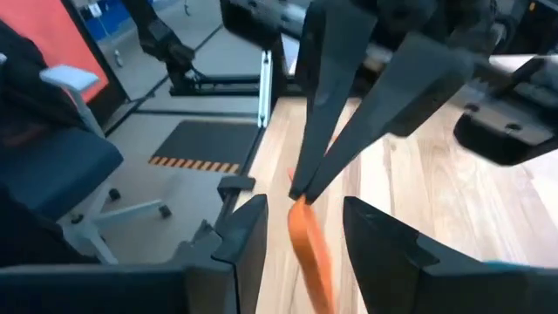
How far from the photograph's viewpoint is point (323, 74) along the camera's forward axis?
0.120 meters

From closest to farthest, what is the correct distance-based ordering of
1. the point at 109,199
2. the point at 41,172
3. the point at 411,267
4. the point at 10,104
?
the point at 411,267, the point at 41,172, the point at 10,104, the point at 109,199

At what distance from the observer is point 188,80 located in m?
0.683

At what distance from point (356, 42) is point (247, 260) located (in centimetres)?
9.9

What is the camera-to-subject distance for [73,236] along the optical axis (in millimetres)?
1304

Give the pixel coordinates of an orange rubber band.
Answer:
(307, 240)

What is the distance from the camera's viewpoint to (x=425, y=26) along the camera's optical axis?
12.8 centimetres

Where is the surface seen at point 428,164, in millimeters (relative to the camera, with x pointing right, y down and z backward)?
(236, 8, -448)

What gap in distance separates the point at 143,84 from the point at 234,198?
8.627 feet

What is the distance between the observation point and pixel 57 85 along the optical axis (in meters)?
1.075

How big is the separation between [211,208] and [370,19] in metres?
1.456

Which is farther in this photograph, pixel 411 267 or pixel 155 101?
pixel 155 101

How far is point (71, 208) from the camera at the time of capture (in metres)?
1.005

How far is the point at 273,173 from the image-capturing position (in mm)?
477

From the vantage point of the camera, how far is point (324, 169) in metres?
0.112

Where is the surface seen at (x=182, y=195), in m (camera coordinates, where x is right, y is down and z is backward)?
(-0.543, 0.204, -1.575)

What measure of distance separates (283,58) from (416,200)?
0.381 metres

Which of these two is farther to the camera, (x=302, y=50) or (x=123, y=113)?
(x=123, y=113)
